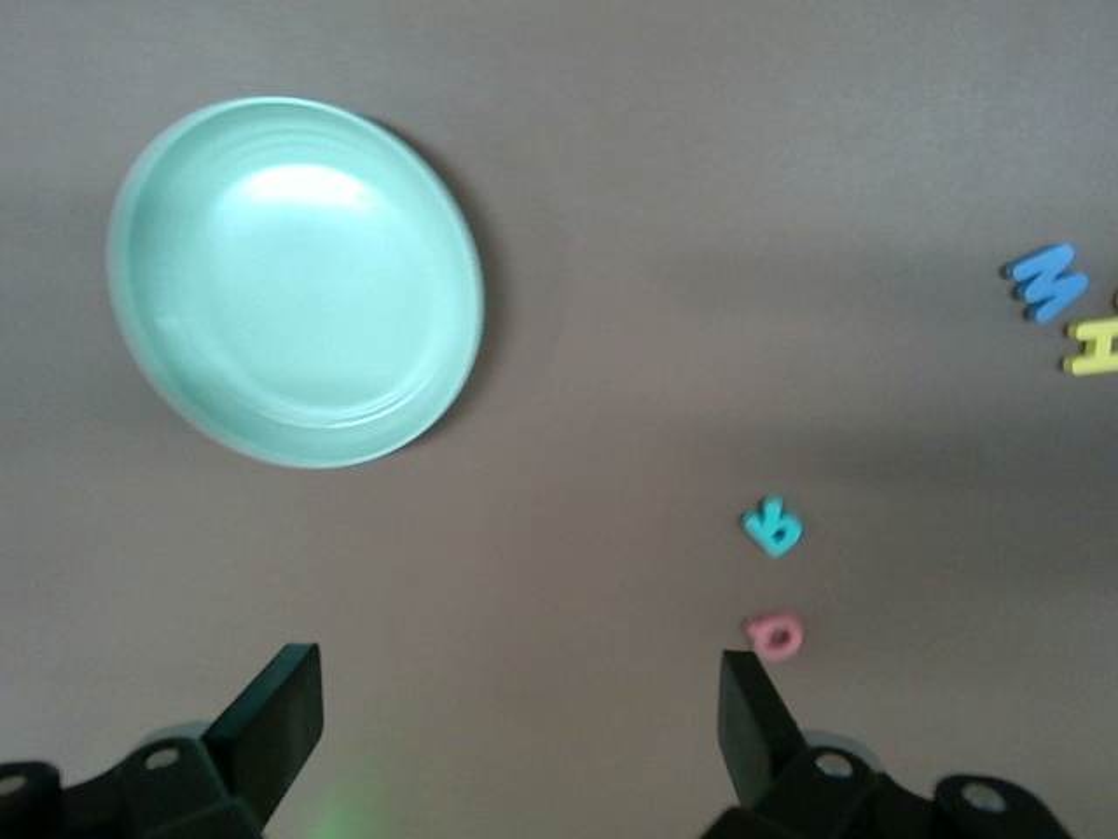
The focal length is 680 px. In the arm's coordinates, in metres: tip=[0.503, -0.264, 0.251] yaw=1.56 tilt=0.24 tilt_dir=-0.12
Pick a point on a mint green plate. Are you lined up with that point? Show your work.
Mint green plate: at (297, 275)
Where the gripper would land: (556, 394)
Offset right in the image ≈ -0.144 m
Offset up in the image ≈ 0.074 m
Image right, in the arm's axes = (cos(yaw), sin(yaw)) = (cos(1.56), sin(1.56)) = (0.011, 1.000)
Image up, in the arm's axes = (-sin(yaw), cos(yaw)) = (-1.000, 0.011)
Move = offset right × image right + offset up × image up = -0.144 × (0.011, 1.000) + 0.074 × (-1.000, 0.011) = (-0.076, -0.143) m
New position = tip + move = (0.503, -0.264) + (-0.076, -0.143) = (0.427, -0.407) m
Length of the move = √((-0.076)² + (-0.143)²) = 0.162 m
Lined up (within 0.02 m)? 0.162 ≥ 0.02, so no
